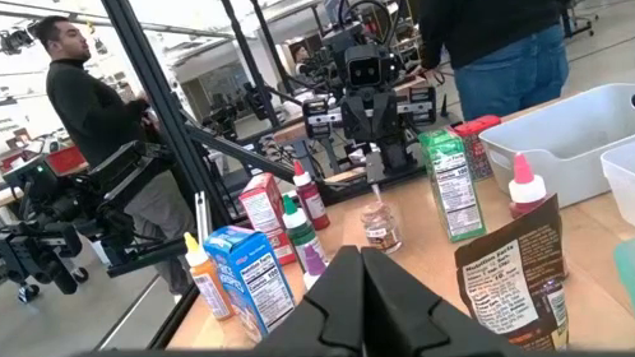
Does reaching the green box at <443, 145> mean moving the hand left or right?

right

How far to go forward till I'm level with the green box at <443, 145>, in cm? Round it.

35 cm in the pointing direction.

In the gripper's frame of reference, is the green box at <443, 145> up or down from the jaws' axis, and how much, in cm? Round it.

It's 5 cm down in the gripper's frame.

